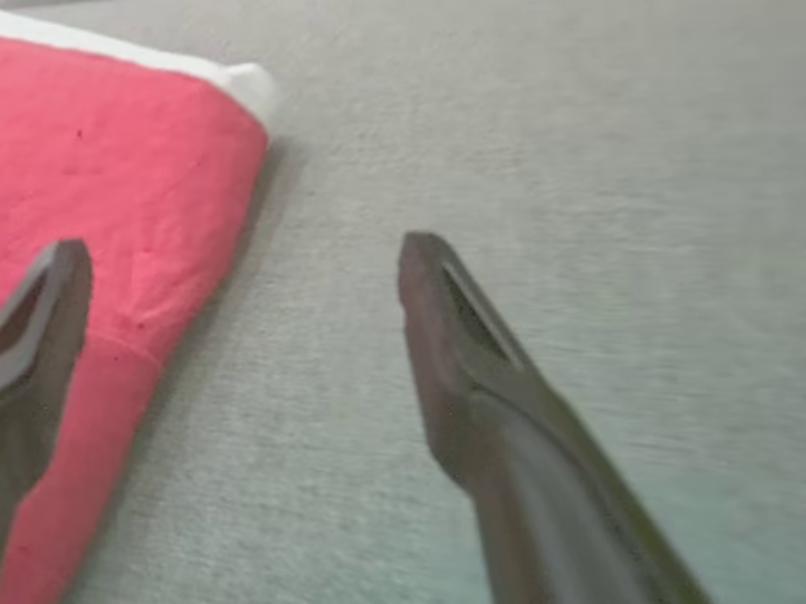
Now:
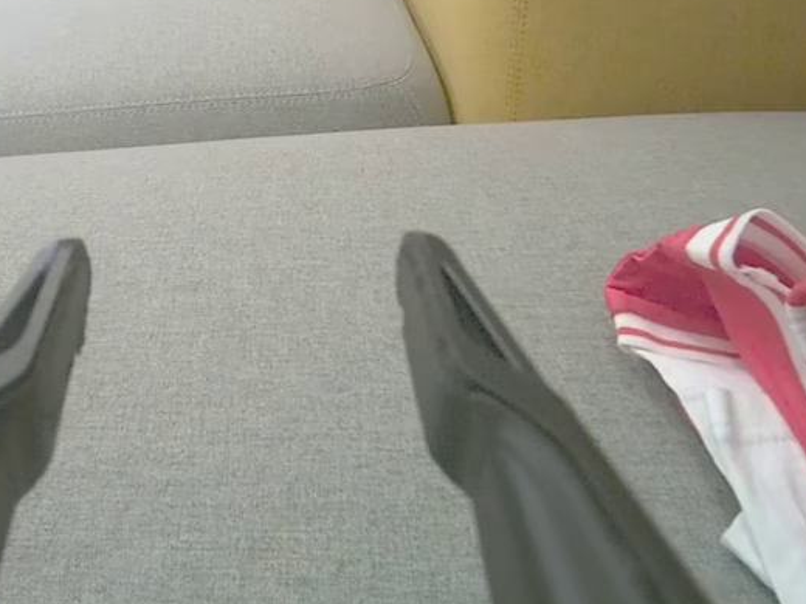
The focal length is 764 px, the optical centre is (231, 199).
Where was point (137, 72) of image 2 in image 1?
out of view
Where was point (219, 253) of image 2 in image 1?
[459, 172]
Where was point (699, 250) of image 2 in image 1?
out of view
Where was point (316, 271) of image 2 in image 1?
[637, 219]
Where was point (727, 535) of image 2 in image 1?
out of view
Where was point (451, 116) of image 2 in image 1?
out of view
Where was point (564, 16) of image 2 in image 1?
out of view
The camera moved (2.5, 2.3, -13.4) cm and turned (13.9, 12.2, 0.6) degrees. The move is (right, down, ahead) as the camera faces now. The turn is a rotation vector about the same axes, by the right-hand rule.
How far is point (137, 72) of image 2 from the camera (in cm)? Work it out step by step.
Match in image 1: out of view, so can't triangulate
Depth ≈ 70.3 cm
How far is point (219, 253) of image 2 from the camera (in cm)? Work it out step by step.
Match in image 1: (459, 172)
Lens distortion: small
With the camera's turn undone = (459, 172) rotated by (-13.9, -12.2, -0.6) degrees = (293, 356)
Disparity in y = 356 - 253 = 103 px
Pixels from centre = 356 - 199 = 157 px
Depth = (focal length * move down - pixels from centre * move ahead) / disparity = (764 * 2.3 - 157 * (-13.4)) / 103 = (1757.2 - (-2103.8)) / 103 = 3861 / 103 = 37.5 cm
